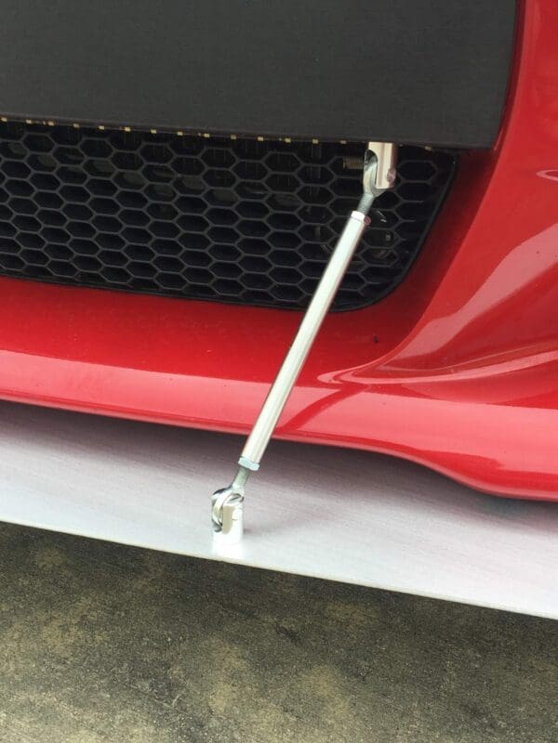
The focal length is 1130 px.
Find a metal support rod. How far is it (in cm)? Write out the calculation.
Location: (303, 343)
Endpoints: (217, 535), (390, 145)
Span in the image = sqrt((390 - 217)**2 + (535 - 145)**2) = 427 px
Physical span ~ 25.0 cm
Distance = focal length * physical span / span in the image = 1130 * 25.0 / 427 = 66.2 cm
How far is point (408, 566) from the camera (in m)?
0.661
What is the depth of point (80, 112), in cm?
65.9
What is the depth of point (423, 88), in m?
0.615
